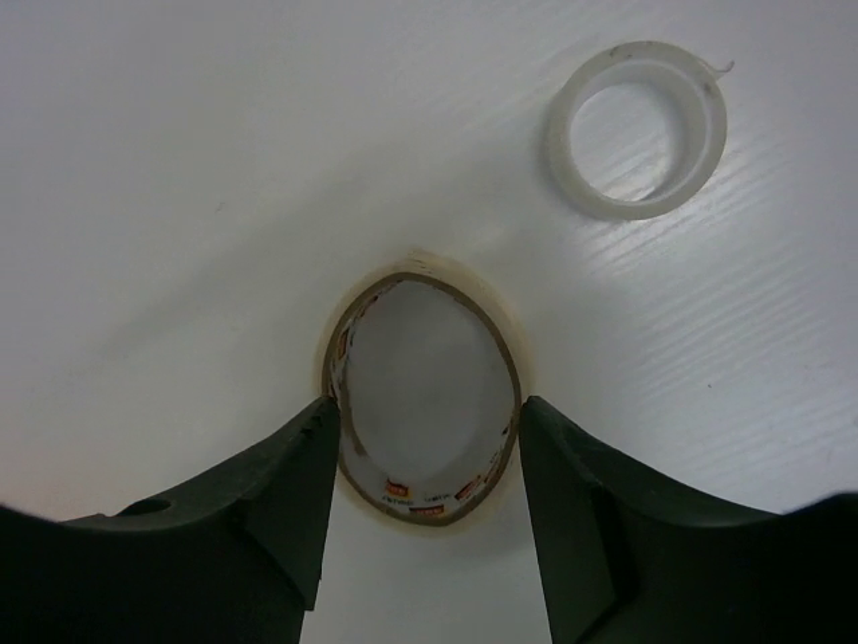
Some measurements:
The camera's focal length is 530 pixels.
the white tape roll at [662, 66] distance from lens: 16 cm
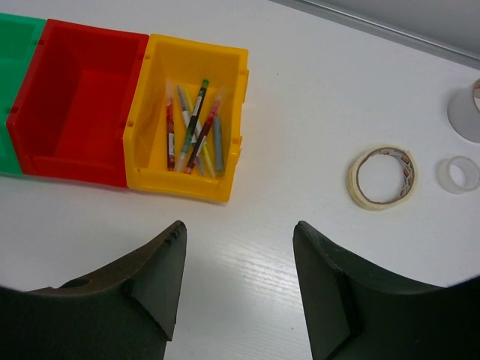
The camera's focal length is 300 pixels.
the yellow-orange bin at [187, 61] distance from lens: 37 cm
